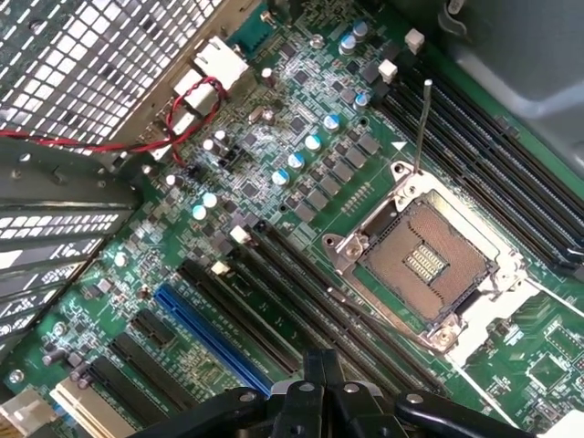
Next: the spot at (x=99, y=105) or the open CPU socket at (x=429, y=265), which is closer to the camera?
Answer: the spot at (x=99, y=105)
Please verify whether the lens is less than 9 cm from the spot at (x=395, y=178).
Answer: no
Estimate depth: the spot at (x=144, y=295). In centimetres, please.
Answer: ~21.3 cm
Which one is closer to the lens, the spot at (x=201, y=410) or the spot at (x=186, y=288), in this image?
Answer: the spot at (x=201, y=410)
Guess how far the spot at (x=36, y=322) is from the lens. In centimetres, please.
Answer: ~22.2 cm
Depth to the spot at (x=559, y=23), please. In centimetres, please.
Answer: ~13.5 cm
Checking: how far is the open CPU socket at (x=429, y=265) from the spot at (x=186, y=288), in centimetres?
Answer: ~14.2 cm
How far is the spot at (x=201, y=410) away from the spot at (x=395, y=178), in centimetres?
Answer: ~15.6 cm
